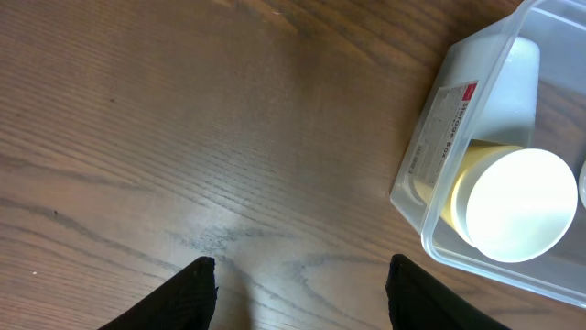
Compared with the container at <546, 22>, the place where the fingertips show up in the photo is lower.
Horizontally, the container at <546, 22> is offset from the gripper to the right.
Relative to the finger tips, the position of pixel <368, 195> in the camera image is higher.
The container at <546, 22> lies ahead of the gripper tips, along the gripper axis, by 15.2 cm.
